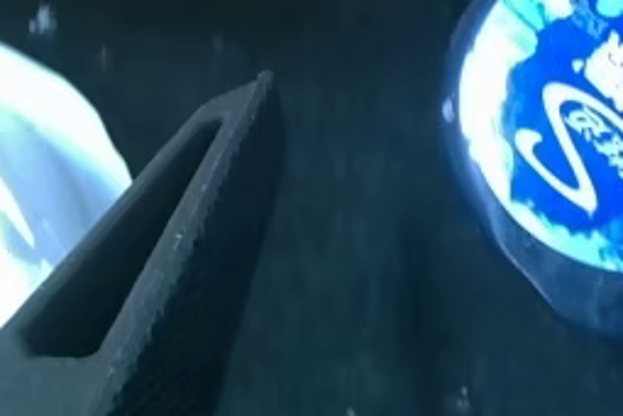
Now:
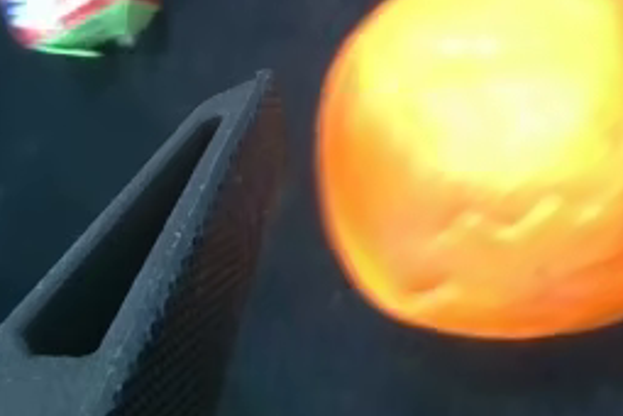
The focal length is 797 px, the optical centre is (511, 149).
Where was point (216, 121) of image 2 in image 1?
on the gripper
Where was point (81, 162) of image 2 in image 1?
out of view
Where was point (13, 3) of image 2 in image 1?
out of view
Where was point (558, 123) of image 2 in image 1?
out of view
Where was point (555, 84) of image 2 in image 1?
out of view
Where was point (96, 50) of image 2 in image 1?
out of view
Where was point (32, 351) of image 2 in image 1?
on the gripper
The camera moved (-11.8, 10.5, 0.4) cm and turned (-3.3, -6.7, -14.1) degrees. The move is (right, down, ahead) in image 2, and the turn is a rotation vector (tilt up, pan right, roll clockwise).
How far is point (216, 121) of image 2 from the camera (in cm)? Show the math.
Same point in image 1: it moves with the camera, so can't triangulate
Depth by eye ~ 11.0 cm
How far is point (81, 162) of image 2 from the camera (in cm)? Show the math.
Same point in image 1: out of view, so can't triangulate
Depth by eye ~ 20.1 cm
